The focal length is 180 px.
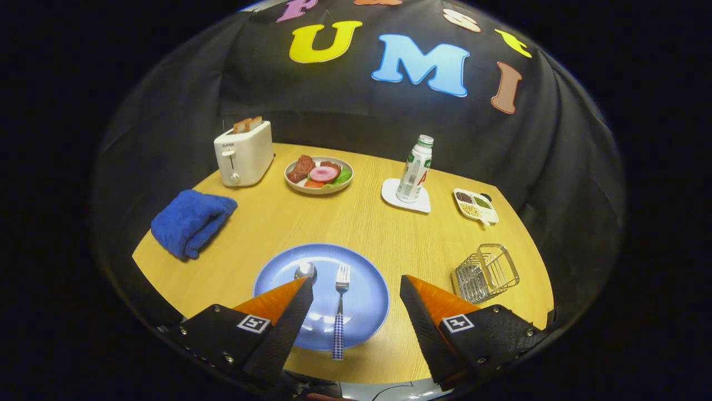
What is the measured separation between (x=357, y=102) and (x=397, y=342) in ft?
2.385

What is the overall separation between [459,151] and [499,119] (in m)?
0.246

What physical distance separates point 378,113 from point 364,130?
0.087 metres

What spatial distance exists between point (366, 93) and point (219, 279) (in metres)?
0.698

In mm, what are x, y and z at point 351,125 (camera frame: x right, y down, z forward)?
(-31, -339, 596)

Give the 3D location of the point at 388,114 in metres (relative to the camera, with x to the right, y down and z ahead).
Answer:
(0.098, -0.373, 0.554)

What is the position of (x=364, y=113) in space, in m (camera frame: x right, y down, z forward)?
(0.013, -0.382, 0.564)

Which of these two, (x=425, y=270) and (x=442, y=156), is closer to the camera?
(x=425, y=270)

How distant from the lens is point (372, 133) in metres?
0.610

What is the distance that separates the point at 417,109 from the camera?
0.518 metres

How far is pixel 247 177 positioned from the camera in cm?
39.7

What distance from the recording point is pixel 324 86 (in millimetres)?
507

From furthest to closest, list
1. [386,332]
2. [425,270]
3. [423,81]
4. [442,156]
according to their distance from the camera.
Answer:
1. [442,156]
2. [423,81]
3. [425,270]
4. [386,332]

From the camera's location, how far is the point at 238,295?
0.205 metres

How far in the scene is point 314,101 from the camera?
0.540 m

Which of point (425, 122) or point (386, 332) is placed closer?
point (386, 332)

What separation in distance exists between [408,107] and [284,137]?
19.64 inches

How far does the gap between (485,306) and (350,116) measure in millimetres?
731

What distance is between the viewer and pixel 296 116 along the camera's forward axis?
58.9 cm

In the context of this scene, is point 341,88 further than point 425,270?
Yes

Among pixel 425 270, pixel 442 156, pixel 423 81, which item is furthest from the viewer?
pixel 442 156

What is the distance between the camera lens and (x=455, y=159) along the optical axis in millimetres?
619

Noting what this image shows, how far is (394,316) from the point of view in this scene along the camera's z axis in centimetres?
22.6
